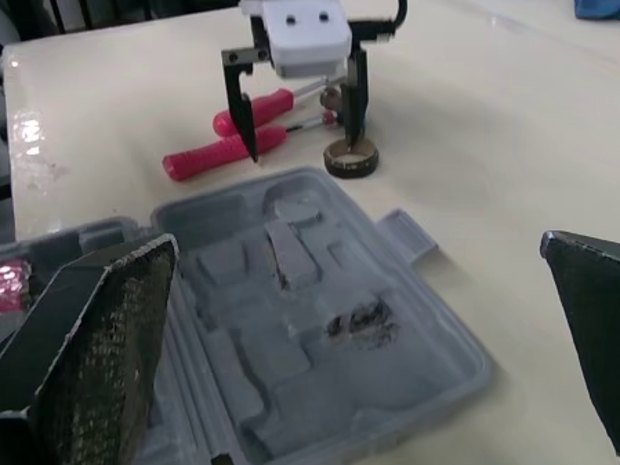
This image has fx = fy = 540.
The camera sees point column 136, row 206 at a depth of 393 millimetres.
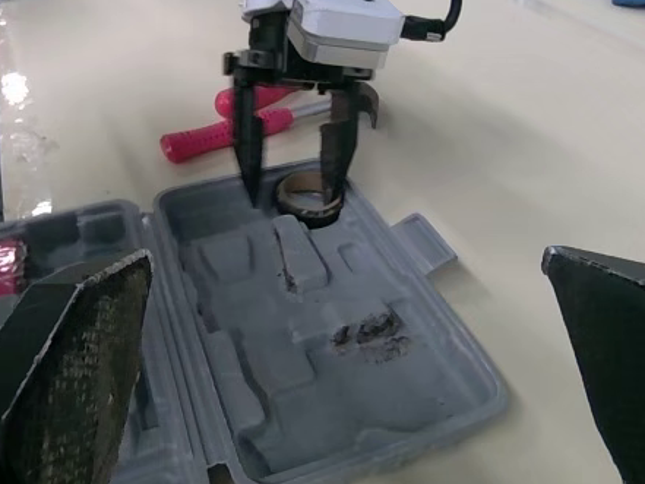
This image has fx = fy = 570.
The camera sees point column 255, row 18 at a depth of 307 millimetres.
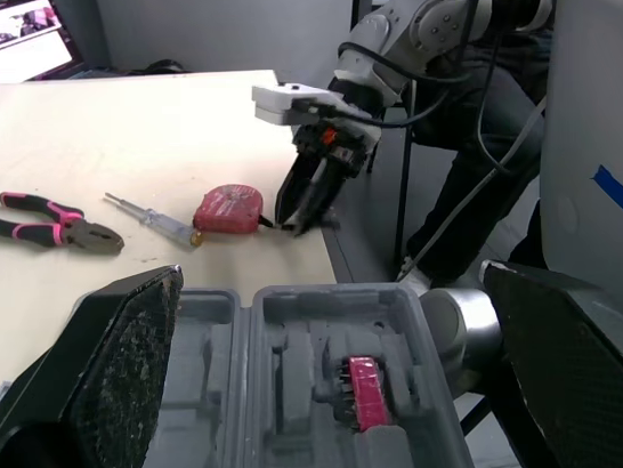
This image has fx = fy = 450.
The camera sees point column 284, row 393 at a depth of 266 millimetres.
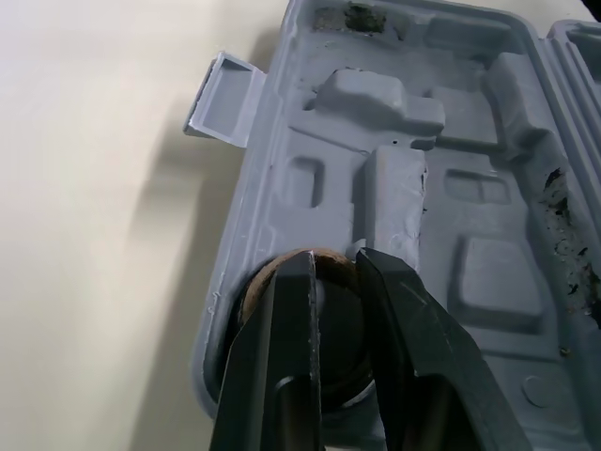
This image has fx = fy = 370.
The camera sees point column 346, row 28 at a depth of 188 millimetres.
